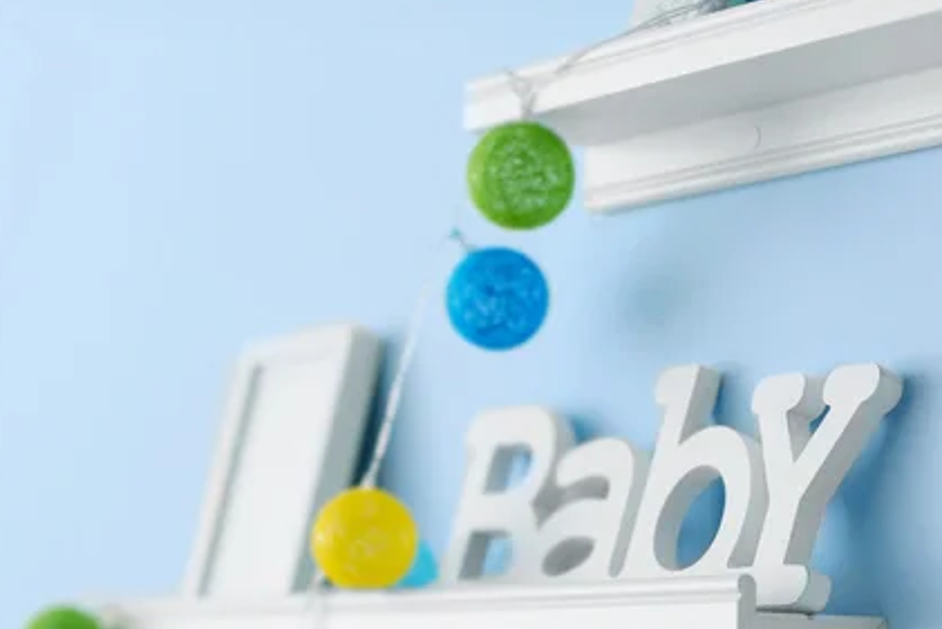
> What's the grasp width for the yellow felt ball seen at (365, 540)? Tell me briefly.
The yellow felt ball seen at (365, 540): about 6 cm.
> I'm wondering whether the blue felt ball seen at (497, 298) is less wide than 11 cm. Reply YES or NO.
YES.
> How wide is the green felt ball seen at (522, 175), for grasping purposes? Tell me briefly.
About 6 cm.
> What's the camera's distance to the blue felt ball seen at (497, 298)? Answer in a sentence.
I'd say 176 cm.
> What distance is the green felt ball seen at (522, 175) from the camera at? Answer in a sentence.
It's 172 cm away.
